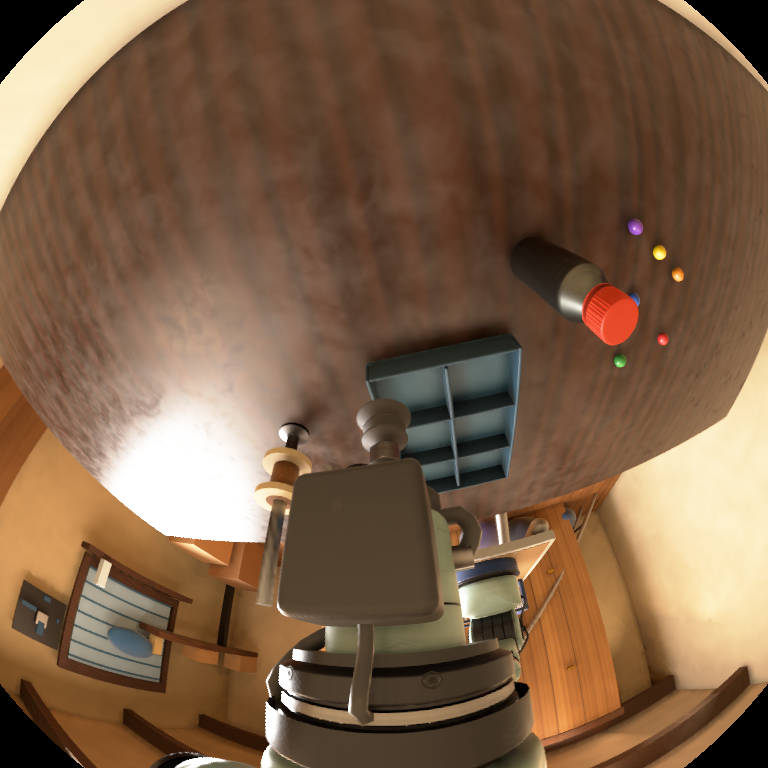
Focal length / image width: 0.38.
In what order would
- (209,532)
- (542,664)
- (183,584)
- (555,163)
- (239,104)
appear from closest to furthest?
(239,104)
(555,163)
(209,532)
(542,664)
(183,584)

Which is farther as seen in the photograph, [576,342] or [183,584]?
[183,584]

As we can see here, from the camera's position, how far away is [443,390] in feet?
1.09

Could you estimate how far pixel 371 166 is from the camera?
18.9 cm

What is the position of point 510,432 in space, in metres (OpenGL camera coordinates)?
(0.165, -0.063, -0.355)

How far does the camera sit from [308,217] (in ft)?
0.70

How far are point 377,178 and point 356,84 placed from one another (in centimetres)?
8.8

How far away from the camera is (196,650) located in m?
1.61

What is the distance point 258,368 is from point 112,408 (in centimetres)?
31.4

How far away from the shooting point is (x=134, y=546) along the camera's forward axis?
6.178 ft

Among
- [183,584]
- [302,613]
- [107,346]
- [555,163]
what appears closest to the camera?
[302,613]

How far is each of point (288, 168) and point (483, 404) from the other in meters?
0.31

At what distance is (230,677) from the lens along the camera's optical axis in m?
2.07

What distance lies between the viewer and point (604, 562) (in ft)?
7.81

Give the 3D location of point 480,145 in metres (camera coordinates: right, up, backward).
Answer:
(0.079, 0.195, -0.176)

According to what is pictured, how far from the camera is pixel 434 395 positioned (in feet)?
1.10

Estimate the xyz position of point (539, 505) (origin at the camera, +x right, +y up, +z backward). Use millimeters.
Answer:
(1582, -1236, -2524)

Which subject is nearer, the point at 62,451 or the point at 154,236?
the point at 154,236

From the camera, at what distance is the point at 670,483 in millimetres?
1568

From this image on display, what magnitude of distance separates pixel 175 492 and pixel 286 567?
63.9 cm

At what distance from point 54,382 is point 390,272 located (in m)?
0.62

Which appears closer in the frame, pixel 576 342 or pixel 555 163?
pixel 555 163

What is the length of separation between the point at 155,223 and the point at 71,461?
2.99 meters
